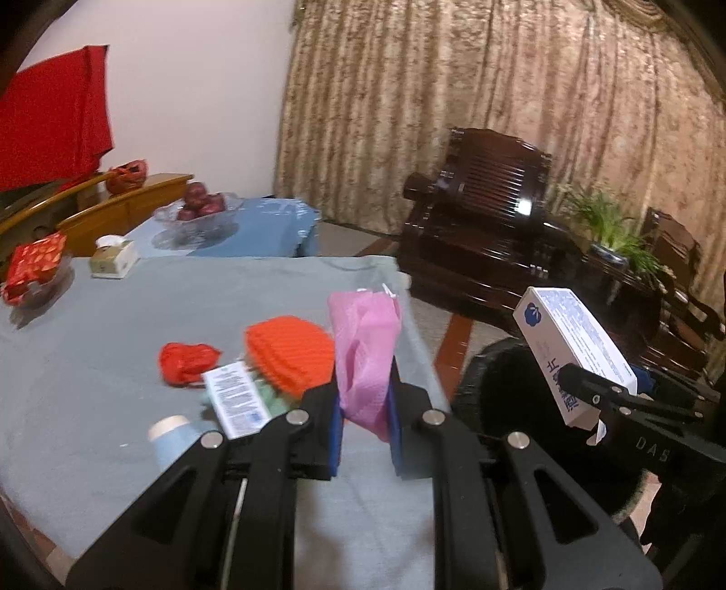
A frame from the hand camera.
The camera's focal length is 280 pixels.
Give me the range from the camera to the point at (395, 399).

~8.8 cm.

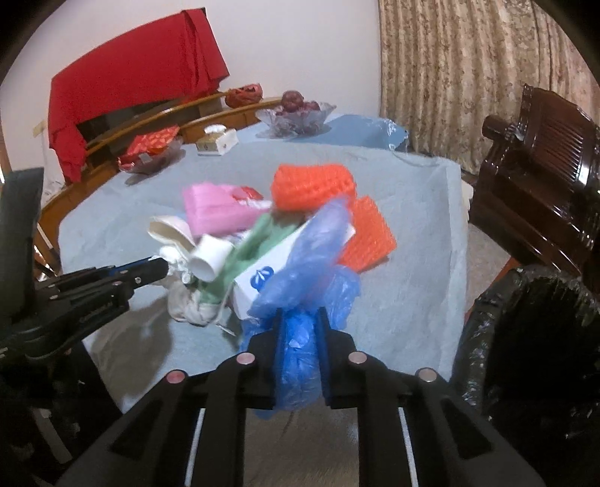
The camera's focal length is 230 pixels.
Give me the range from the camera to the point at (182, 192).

~44.1 cm.

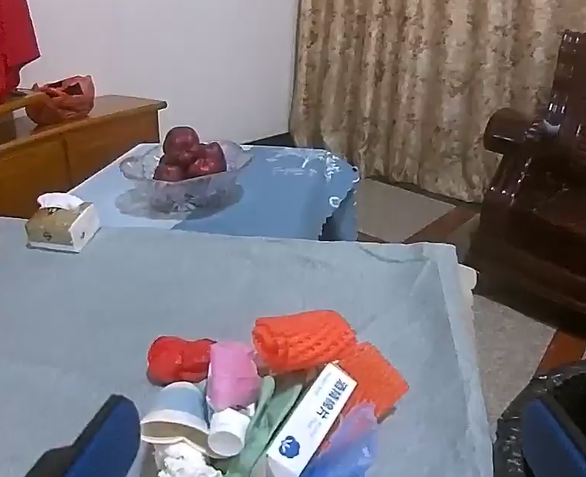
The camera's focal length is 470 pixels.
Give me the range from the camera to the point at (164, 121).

~219.1 cm.

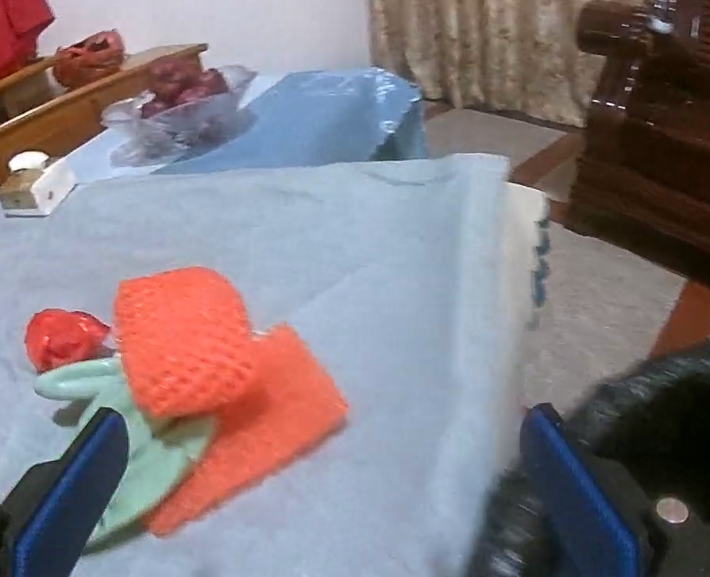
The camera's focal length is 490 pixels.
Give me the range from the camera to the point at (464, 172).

~43.6 cm.

